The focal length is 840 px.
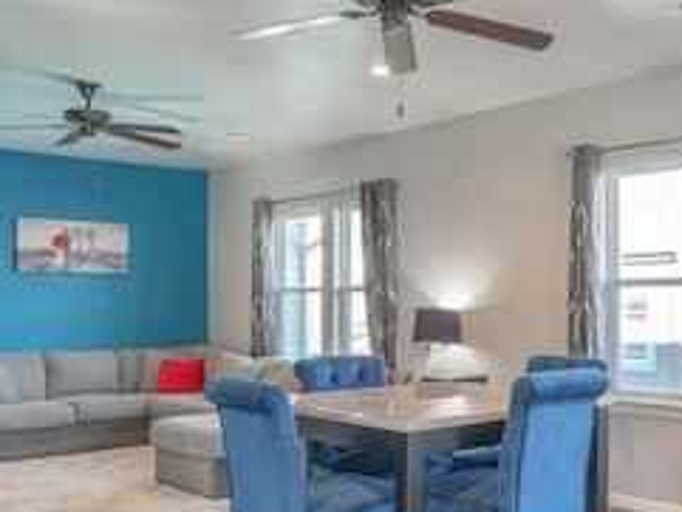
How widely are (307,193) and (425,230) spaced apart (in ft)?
5.72

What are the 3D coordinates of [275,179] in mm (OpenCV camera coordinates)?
(-565, -741, 8594)

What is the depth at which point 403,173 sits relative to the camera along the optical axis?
7041 millimetres

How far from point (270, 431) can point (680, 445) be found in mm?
3119

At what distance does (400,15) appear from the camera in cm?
324

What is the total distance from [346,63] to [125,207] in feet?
15.1

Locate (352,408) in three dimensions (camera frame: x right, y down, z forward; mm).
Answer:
(60, 567, 3159)

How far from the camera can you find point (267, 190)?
870 cm

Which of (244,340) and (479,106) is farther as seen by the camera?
(244,340)

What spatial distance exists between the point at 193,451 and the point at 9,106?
281 centimetres

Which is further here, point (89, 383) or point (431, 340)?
point (89, 383)

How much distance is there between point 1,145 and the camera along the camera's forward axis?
833 centimetres

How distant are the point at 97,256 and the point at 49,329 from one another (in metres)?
0.83

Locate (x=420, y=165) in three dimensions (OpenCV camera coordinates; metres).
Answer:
(0.68, -0.73, 6.87)

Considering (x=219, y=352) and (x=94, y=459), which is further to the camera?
(x=219, y=352)

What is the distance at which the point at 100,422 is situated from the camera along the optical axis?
25.7 feet

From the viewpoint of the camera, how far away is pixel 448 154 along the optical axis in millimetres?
6595

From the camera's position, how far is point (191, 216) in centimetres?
955

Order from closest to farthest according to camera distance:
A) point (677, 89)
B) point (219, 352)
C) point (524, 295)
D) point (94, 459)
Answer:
point (677, 89) → point (524, 295) → point (94, 459) → point (219, 352)

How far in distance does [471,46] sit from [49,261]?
5419 millimetres

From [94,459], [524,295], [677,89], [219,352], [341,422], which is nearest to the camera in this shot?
[341,422]

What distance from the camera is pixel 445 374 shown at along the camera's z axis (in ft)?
20.4

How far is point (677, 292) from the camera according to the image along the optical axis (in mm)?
4977
